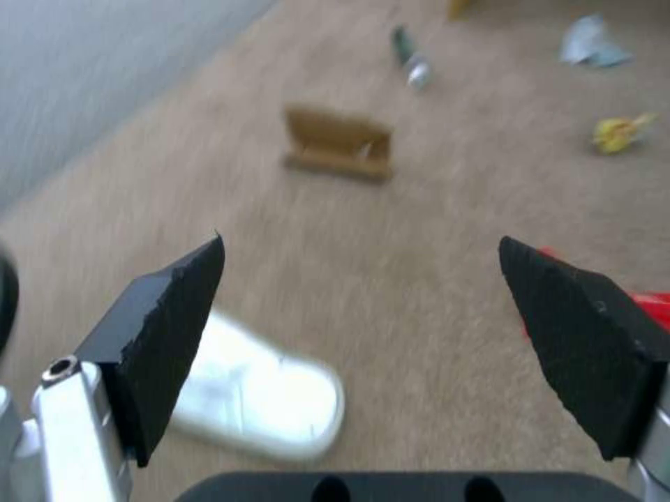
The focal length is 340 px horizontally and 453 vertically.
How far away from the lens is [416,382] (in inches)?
14.42

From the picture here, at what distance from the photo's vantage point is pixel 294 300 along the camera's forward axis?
0.433 meters

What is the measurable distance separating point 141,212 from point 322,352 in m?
0.361

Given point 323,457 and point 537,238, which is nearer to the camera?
point 323,457

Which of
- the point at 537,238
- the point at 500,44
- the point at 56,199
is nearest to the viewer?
the point at 537,238

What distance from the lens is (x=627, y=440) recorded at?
75 mm

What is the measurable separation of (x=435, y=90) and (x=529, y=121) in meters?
0.184

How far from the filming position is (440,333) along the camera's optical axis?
1.297 feet

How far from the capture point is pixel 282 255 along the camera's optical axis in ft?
1.560

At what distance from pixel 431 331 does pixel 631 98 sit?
0.601m

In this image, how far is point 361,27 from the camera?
896 millimetres

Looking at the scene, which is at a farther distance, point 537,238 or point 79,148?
point 79,148

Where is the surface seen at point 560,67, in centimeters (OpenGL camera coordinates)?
(49.4, 29.9, -72.6)

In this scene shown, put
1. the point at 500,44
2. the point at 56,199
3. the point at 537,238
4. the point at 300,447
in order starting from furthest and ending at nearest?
the point at 500,44
the point at 56,199
the point at 537,238
the point at 300,447

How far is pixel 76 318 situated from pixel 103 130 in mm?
384

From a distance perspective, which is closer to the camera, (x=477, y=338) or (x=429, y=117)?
(x=477, y=338)

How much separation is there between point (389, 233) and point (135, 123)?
564mm

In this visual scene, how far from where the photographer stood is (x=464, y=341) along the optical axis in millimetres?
388

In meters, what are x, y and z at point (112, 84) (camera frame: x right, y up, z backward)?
(-0.537, 0.299, -0.802)

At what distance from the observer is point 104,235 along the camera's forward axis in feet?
1.698

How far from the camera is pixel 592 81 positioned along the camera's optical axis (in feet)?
2.260

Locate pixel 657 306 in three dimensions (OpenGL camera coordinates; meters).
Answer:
(0.358, -0.047, -0.369)

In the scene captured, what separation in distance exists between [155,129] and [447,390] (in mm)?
649
